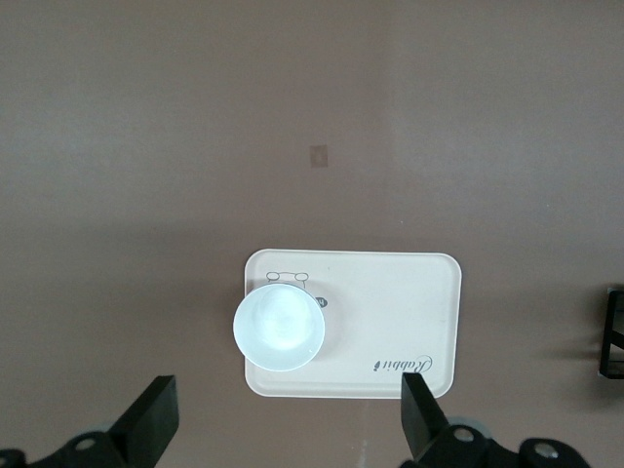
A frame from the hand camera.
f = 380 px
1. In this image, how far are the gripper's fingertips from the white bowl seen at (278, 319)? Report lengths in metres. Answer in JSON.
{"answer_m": 0.371}
